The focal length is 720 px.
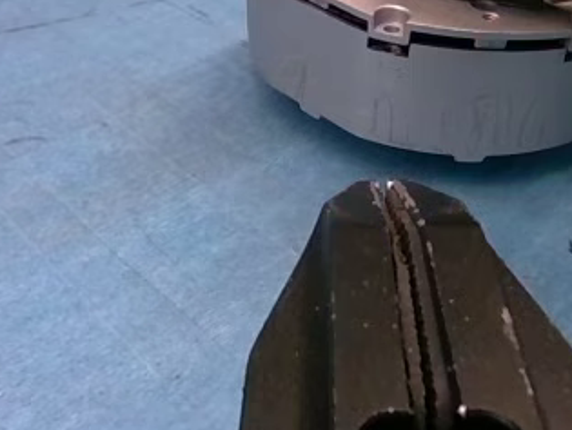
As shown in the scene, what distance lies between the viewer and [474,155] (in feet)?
0.479

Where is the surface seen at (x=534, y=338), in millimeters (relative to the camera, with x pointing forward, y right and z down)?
(68, 24, 12)

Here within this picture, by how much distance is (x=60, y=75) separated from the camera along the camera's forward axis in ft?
0.620

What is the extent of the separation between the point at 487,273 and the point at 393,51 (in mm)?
72

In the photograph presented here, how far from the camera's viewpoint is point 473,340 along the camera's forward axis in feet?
0.218

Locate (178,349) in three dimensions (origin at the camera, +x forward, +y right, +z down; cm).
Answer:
(12.1, -1.7, 2.2)

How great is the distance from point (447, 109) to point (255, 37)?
51 millimetres

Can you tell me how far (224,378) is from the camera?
0.116 meters

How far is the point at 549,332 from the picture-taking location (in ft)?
0.226

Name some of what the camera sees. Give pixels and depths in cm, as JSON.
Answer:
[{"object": "motor housing", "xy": [440, 80], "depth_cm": 13.6}]

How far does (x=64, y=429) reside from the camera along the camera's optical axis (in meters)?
0.110

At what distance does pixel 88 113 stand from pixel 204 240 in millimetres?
56

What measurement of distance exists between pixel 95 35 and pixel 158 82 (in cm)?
3.3

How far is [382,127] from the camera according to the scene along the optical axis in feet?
0.483

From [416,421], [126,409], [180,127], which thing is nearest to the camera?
[416,421]

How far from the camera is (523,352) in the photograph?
2.60 inches

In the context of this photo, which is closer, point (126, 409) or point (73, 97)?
point (126, 409)

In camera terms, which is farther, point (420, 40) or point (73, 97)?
point (73, 97)
